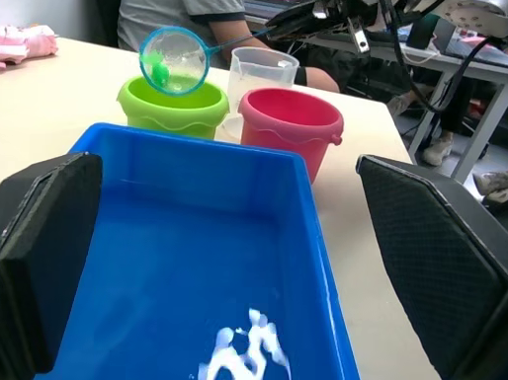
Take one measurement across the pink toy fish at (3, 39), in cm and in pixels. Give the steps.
Actual size ≈ 6.1 cm
Edges: (1, 27), (8, 63)
Size in the image = √((8 - 1)² + (63 - 27)²) = 37 px
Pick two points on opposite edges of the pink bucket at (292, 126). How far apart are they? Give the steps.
Actual size ≈ 9.8 cm
Edges: (242, 99), (327, 146)
Size in the image = √((327 - 242)² + (146 - 99)²) = 97 px
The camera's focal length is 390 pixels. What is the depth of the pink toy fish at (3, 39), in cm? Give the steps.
Distance from the camera = focal length · actual size / size in the image = 390 · 6.1 / 37 = 64.3 cm
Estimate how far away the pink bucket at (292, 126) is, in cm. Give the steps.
Distance from the camera = focal length · actual size / size in the image = 390 · 9.8 / 97 = 39.4 cm
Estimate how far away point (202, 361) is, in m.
0.233
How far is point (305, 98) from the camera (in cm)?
39.0
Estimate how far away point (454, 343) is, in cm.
6.5
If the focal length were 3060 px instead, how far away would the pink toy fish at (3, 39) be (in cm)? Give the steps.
Distance from the camera = focal length · actual size / size in the image = 3060 · 6.1 / 37 = 504.5 cm
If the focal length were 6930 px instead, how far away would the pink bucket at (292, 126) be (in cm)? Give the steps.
Distance from the camera = focal length · actual size / size in the image = 6930 · 9.8 / 97 = 700.1 cm
